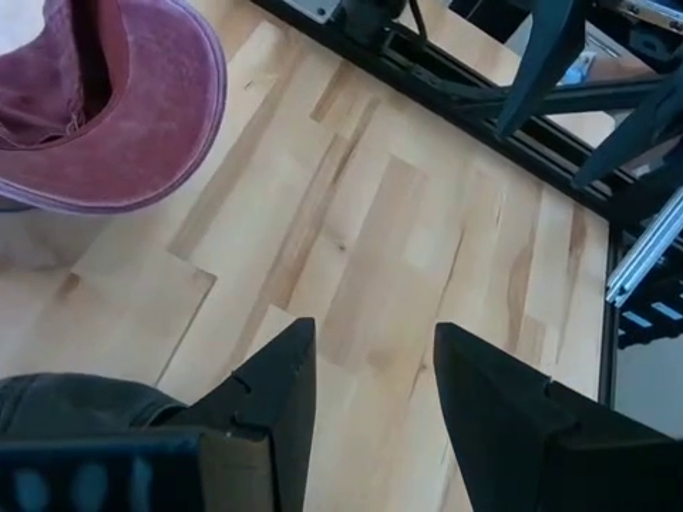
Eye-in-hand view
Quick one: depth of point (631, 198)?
It's about 51.4 cm away.
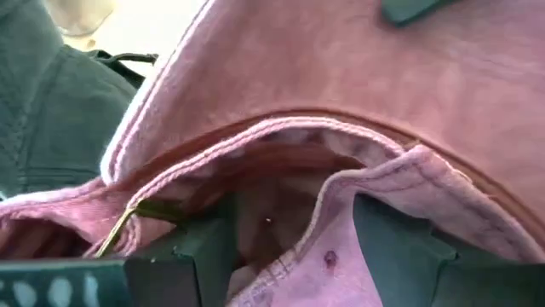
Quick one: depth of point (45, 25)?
It's about 17.6 cm away.
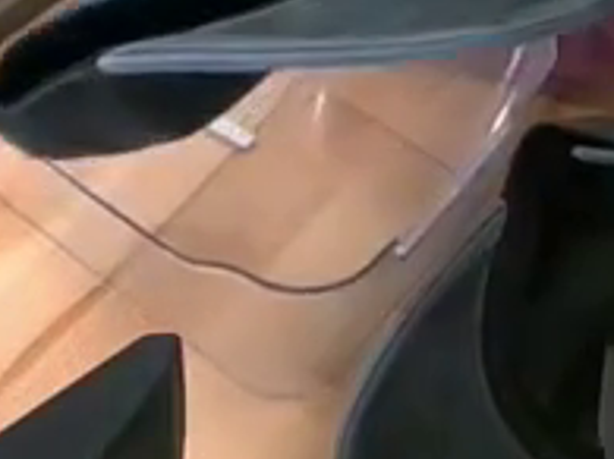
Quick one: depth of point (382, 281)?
It's about 44.7 cm away.
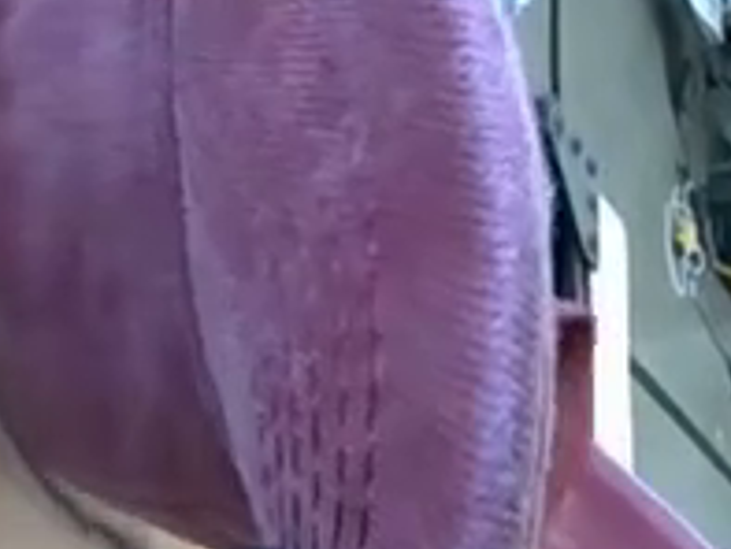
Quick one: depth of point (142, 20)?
It's about 12.5 cm away.
